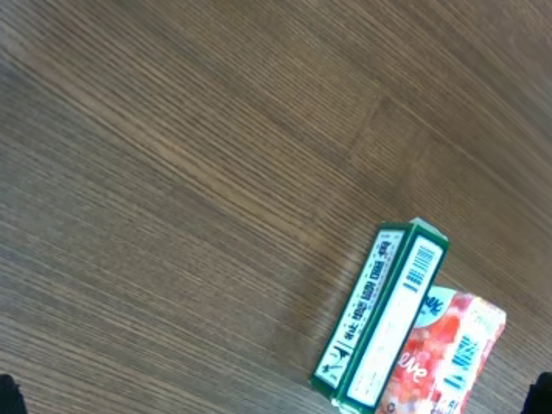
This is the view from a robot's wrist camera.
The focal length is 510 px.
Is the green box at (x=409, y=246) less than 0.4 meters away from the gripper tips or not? Yes.
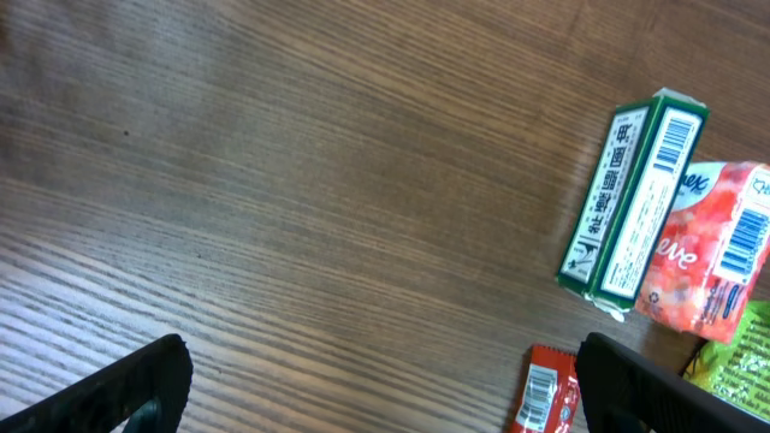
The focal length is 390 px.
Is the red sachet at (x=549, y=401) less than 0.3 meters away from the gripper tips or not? Yes.
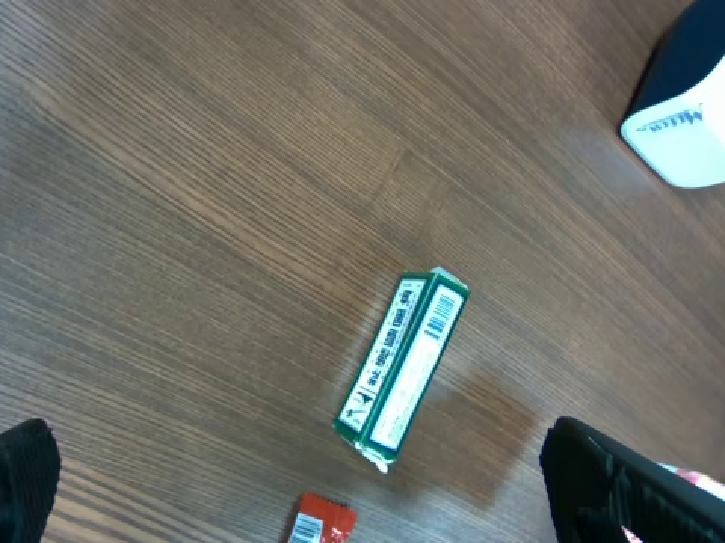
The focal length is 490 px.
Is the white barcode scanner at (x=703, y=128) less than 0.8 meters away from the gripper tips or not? Yes.
